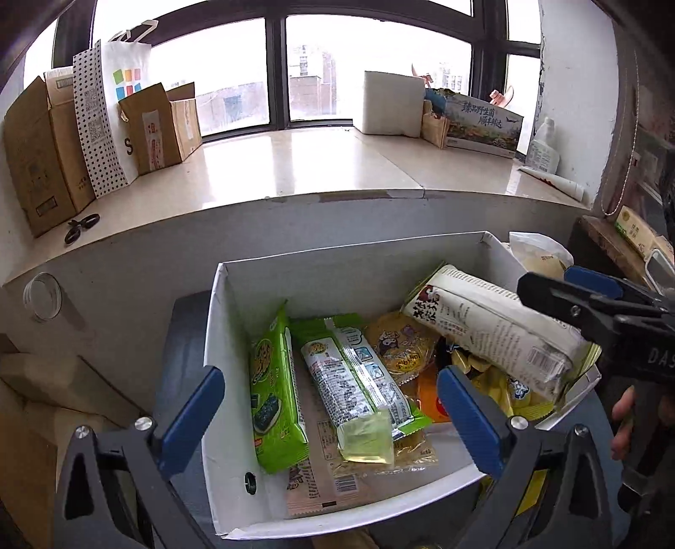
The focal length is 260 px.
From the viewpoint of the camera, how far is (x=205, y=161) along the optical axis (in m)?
0.451

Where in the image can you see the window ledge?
(295, 164)

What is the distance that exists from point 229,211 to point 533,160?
769mm

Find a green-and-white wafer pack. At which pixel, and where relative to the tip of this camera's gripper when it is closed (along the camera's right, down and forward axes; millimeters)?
[359, 389], offset (22, 45, 73)

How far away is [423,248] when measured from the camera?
249 millimetres

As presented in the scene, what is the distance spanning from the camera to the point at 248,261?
217mm

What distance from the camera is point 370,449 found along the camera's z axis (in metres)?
0.167

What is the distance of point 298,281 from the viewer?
242 millimetres

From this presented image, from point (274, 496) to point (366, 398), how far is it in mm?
121

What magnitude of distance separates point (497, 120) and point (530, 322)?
68.6 cm

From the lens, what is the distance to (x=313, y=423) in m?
0.212

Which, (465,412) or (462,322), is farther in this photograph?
(462,322)

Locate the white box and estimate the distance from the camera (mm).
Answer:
[349, 263], 242 mm

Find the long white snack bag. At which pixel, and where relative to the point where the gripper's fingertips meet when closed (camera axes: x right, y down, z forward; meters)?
(493, 325), offset (0.124, -0.010, 0.041)

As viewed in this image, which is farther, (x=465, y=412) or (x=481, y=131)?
(x=481, y=131)

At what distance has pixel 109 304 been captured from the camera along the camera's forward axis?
32.4 centimetres

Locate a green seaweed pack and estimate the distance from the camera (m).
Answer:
(277, 396), 0.195 m

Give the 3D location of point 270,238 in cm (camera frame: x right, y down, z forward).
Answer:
(-8.0, -7.0, 31.9)

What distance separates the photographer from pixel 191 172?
40.0 cm

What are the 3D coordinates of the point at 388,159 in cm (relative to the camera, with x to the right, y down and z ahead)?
(9.8, -23.6, 40.9)

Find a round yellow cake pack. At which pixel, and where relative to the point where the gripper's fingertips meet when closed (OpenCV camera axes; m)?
(400, 342), offset (0.072, 0.017, 0.132)

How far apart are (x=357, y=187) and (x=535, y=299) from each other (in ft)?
0.833
